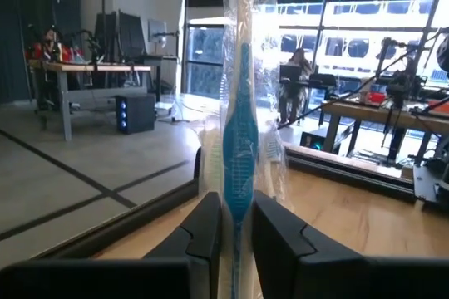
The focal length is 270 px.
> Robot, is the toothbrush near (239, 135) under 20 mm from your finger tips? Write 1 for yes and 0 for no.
0
